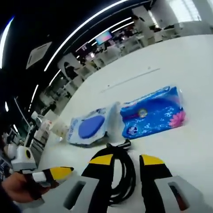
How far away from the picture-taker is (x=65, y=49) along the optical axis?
3.966 metres

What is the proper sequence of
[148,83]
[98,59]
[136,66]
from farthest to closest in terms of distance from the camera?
[98,59] → [136,66] → [148,83]

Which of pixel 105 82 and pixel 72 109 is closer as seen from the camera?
pixel 105 82

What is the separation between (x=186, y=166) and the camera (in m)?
0.073

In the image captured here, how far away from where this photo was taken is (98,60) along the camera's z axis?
271.7 centimetres

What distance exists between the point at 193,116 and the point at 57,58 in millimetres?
5723

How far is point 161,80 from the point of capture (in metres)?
0.234

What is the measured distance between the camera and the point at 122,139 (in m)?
0.185

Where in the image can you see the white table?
[209, 111]

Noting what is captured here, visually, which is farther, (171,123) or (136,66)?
(136,66)

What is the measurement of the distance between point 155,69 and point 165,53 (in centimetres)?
19.6

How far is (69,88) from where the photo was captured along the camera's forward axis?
3949 mm

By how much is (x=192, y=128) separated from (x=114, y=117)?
17.4cm

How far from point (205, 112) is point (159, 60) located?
331mm

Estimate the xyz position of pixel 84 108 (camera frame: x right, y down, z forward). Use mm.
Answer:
(-109, 7, 446)

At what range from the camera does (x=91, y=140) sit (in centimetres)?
22.4

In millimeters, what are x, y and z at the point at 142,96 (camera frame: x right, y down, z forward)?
(97, -28, 240)

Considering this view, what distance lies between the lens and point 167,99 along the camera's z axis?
0.500 ft

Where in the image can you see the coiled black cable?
(121, 174)
